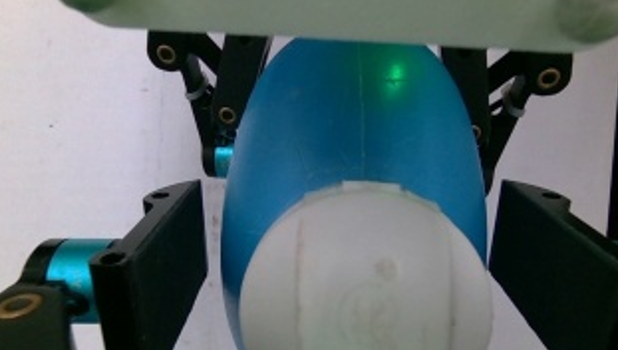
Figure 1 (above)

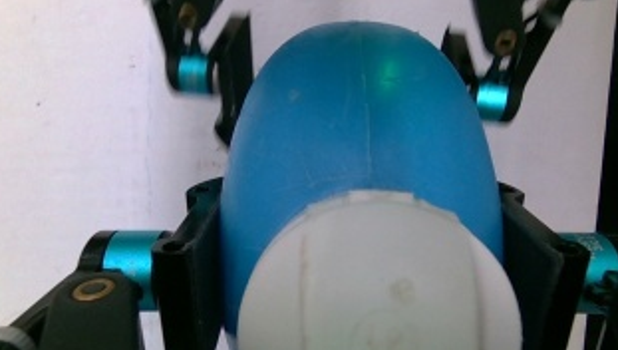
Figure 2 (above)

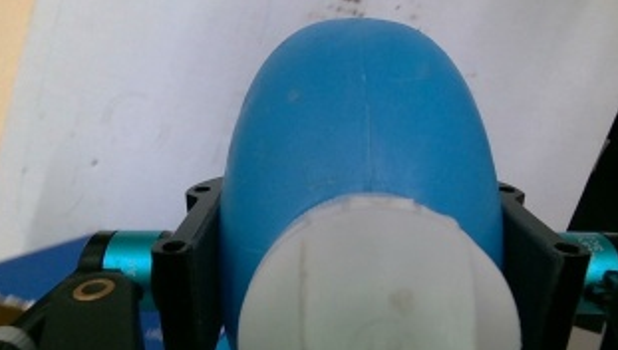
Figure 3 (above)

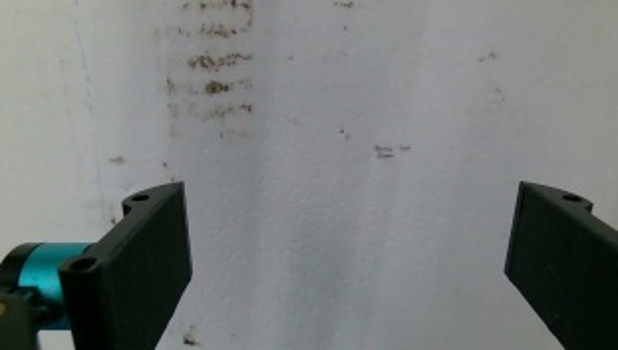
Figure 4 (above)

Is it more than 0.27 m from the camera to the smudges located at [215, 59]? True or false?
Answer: False
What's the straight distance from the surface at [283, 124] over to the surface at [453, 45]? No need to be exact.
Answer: 0.08 m
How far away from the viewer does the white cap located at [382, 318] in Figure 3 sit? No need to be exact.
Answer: 0.05 m
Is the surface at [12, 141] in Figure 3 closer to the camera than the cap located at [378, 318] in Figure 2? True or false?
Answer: False
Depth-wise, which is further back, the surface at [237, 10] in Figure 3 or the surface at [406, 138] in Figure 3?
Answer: The surface at [237, 10] in Figure 3
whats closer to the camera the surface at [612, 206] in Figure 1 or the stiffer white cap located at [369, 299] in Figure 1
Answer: The stiffer white cap located at [369, 299] in Figure 1
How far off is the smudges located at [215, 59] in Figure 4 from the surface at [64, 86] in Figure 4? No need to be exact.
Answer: 0.07 m
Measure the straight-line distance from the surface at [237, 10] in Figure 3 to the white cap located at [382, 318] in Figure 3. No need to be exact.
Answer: 0.36 m
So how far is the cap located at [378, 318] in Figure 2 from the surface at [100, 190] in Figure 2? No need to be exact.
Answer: 0.29 m
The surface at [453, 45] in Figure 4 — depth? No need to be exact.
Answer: 0.18 m
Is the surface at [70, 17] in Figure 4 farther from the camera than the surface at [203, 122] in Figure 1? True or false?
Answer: True
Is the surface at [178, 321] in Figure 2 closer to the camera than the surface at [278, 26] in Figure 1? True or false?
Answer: False
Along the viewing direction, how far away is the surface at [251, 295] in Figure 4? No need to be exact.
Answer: 0.22 m
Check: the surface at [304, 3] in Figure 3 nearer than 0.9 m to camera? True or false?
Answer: True
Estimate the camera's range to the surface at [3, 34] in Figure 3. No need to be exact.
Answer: 0.40 m
